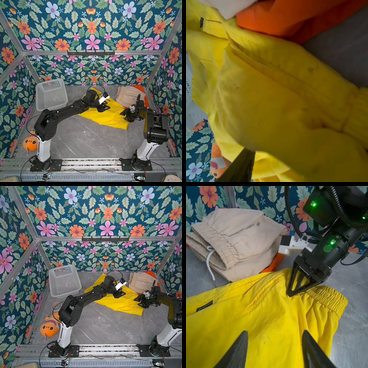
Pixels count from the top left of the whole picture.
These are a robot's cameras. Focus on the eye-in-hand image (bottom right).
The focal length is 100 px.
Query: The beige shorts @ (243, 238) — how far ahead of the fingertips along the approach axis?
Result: about 22.4 cm
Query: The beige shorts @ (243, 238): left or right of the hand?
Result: left
